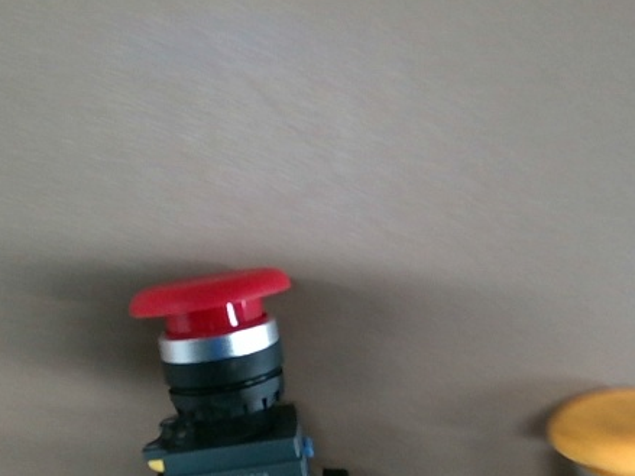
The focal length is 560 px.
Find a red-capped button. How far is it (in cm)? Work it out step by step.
Location: (211, 304)
Endpoints: (206, 277), (216, 334)
Size in the image = sqrt((216 - 206)^2 + (334 - 277)^2) = 58 px
Real size: about 1.4 cm
Distance = focal length * real size / size in the image = 560 * 1.4 / 58 = 13.5 cm
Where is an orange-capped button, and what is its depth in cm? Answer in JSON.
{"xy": [629, 434], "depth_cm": 14.1}
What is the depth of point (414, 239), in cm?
15.3
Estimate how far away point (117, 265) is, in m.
0.150
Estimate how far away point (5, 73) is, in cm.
14.2
